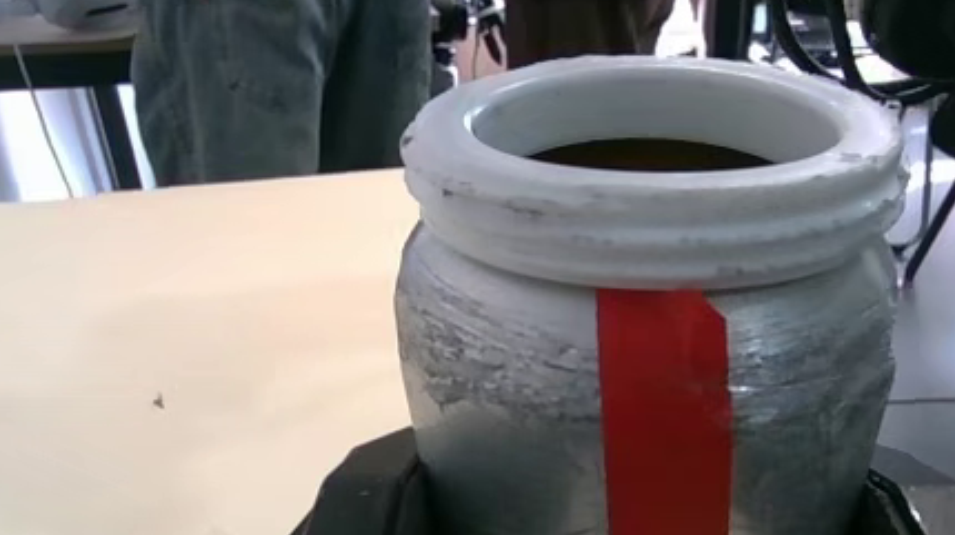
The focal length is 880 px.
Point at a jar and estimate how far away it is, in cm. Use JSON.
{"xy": [645, 285], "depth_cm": 6.1}
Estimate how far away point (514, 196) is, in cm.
6.1
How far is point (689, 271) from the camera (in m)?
0.061
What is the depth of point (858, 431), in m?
0.071
